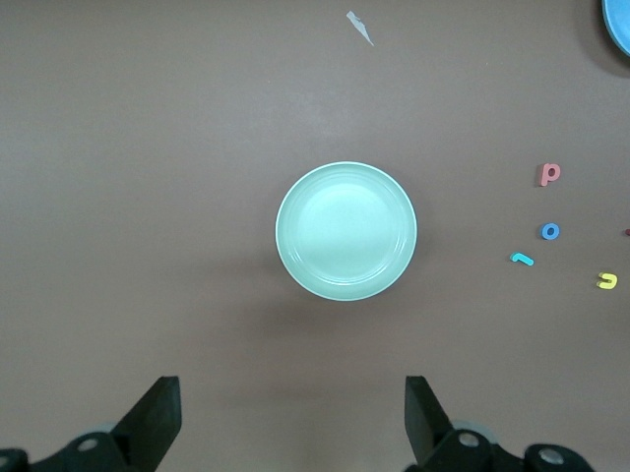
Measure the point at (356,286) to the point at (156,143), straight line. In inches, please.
13.8
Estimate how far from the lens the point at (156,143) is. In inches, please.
21.1
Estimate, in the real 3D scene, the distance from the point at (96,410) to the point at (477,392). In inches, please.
23.9
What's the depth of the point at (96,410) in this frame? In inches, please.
23.7
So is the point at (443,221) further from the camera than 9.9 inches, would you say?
Yes.
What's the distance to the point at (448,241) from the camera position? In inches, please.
22.2
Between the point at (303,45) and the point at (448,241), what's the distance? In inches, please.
13.5
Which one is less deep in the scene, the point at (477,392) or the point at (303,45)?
point at (303,45)
